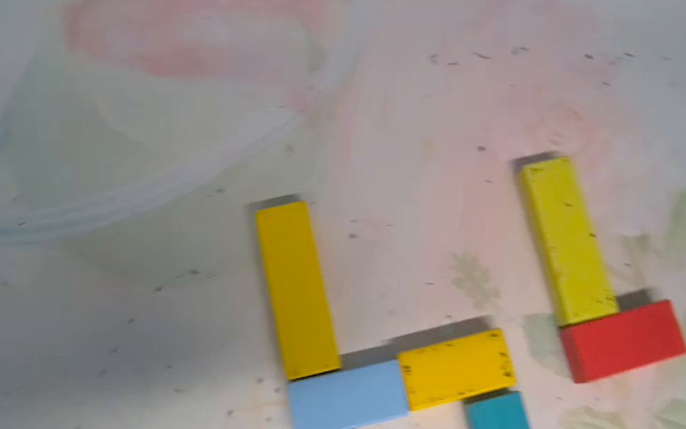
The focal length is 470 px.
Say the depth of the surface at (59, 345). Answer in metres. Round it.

0.26 m

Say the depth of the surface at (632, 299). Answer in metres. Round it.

0.26 m

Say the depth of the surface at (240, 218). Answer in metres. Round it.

0.28 m

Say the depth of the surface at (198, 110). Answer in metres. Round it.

0.30 m

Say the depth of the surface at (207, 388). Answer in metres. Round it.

0.25 m

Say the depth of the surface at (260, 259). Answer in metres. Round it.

0.27 m

